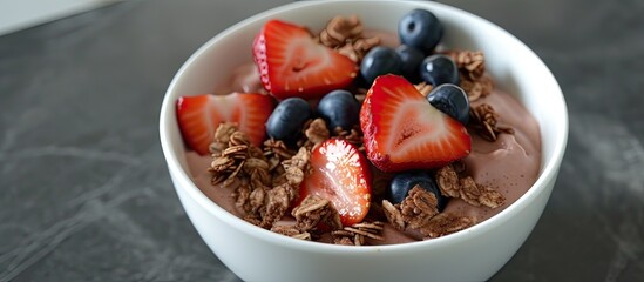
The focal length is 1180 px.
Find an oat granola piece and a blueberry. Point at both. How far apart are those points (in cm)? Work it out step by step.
Oat granola piece: pixel (467, 188), depth ≈ 35.8 cm
Blueberry: pixel (411, 182), depth ≈ 35.8 cm
Gap across the image ≈ 1.7 cm
Depth gap = 35.8 - 35.8 = 0.0 cm
Distance = √(gap across the image² + depth gap²) = √(1.7² + 0.0²) = 1.7 cm
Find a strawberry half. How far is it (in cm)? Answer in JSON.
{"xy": [408, 128], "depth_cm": 36.4}
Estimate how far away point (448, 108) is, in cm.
37.2
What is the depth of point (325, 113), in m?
0.386
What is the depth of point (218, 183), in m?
0.375
